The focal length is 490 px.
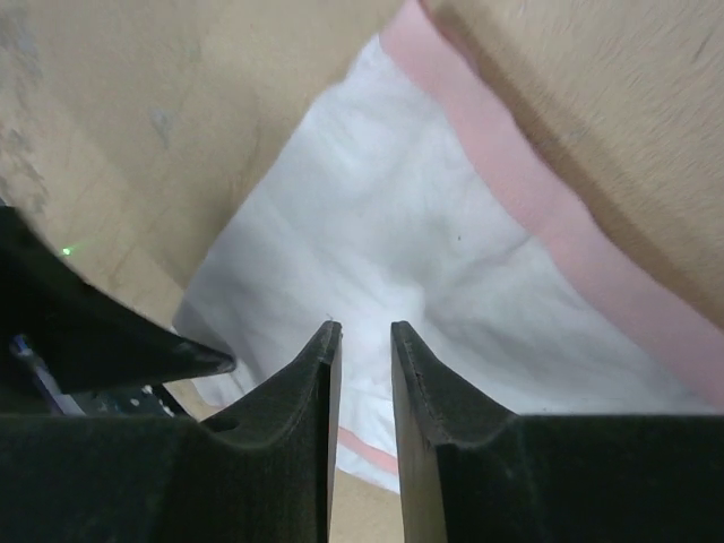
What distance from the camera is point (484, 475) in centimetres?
4.7

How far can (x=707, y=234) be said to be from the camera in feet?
0.376

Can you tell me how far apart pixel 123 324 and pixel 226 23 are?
0.123m

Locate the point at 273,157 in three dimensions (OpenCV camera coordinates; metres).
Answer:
(-0.034, -0.043, 0.187)

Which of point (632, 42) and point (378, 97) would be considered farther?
point (378, 97)

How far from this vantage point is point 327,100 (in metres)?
0.160

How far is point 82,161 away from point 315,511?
0.257 meters

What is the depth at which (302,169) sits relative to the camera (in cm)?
17.8

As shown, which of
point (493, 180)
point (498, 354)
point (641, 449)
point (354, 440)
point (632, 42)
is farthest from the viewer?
point (354, 440)

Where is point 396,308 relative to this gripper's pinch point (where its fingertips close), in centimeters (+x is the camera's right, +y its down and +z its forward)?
(1.1, -0.4, 3.1)

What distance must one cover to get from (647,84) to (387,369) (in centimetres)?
12.9

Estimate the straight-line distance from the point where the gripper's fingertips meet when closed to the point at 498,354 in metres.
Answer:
0.047

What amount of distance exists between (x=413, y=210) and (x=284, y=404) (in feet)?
0.299

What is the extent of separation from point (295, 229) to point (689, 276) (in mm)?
130

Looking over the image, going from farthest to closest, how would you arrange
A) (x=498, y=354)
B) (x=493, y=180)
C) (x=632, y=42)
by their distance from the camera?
(x=498, y=354), (x=493, y=180), (x=632, y=42)

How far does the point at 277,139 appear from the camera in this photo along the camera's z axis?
0.600 ft

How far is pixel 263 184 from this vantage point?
194 mm

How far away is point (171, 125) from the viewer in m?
0.215

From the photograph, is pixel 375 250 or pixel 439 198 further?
pixel 375 250

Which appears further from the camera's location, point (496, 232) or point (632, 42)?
point (496, 232)

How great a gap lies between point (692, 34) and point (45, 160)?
32.6 centimetres

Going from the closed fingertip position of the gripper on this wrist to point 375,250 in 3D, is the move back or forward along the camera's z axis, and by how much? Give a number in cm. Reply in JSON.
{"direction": "forward", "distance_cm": 2.5}

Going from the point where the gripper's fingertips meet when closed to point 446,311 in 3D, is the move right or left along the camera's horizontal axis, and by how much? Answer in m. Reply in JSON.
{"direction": "right", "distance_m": 0.027}

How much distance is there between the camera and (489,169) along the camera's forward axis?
5.50 inches

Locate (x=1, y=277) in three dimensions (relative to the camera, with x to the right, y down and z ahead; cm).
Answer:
(-12.3, 0.2, 16.9)

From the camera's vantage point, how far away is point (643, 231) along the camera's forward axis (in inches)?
4.82

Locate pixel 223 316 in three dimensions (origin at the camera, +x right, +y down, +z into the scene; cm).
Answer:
(-6.7, 2.2, 24.0)
